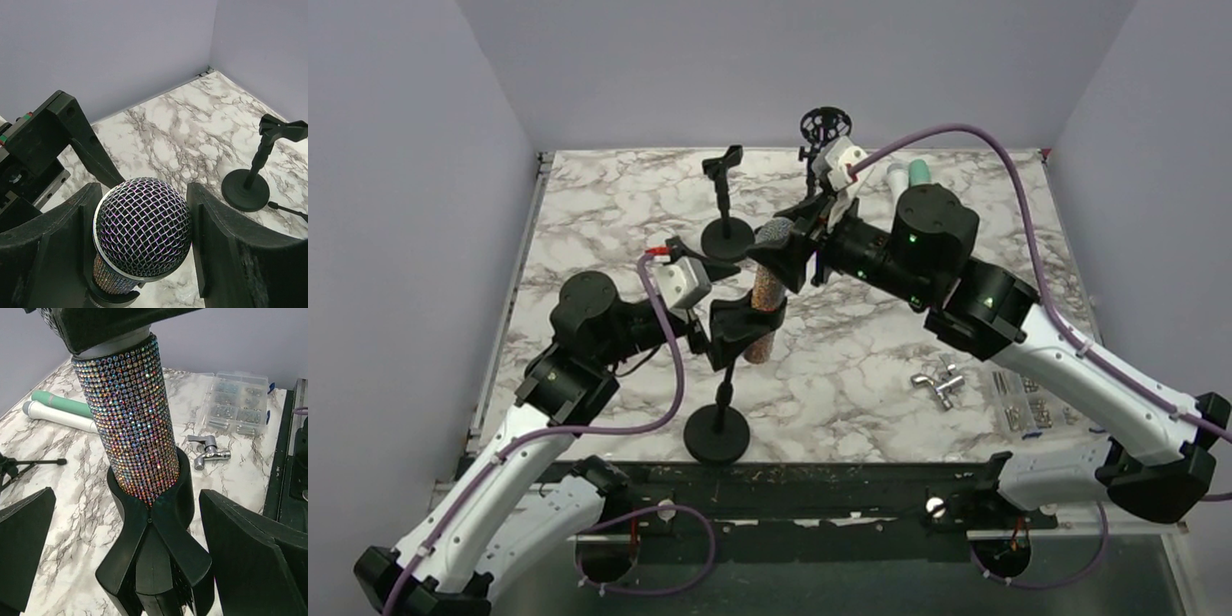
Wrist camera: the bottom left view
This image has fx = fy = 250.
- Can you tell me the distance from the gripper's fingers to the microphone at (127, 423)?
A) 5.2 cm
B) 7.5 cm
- A)
